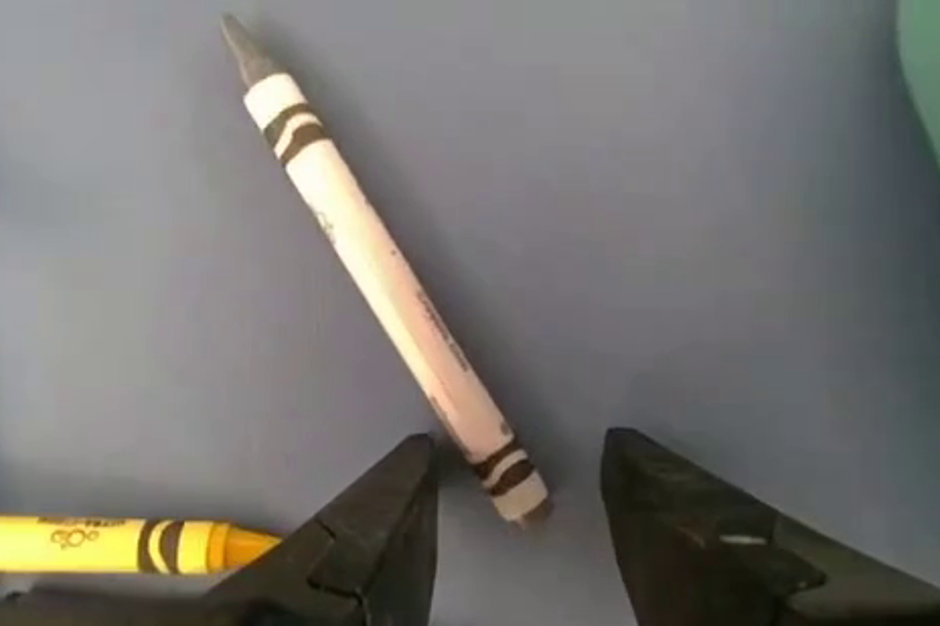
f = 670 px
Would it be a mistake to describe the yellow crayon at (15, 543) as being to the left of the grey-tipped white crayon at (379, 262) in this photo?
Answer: no
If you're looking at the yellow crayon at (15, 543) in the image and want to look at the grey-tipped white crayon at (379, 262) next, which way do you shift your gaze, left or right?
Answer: right
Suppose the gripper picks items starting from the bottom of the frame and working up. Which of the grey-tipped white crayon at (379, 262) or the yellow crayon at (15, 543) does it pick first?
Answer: the yellow crayon
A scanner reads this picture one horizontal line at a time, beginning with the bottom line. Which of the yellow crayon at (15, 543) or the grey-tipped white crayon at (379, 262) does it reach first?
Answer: the yellow crayon
